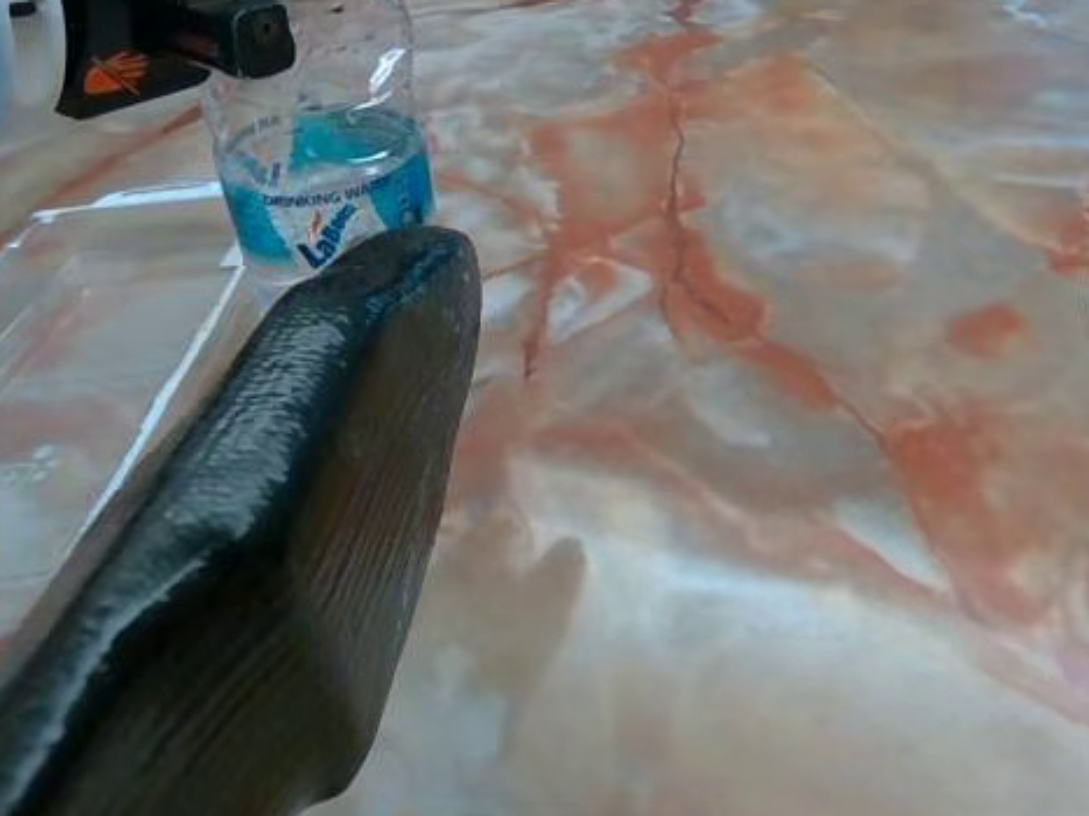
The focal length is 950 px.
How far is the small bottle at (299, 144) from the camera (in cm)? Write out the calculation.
Actual size ~ 5.0 cm
Opposite edges: (214, 166), (418, 115)
Size in the image = sqrt((418 - 214)**2 + (166 - 115)**2) = 210 px
Distance from the camera = focal length * actual size / size in the image = 950 * 5.0 / 210 = 22.6 cm
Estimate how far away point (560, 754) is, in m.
0.17
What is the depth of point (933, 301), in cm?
27.3
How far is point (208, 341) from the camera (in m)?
0.29
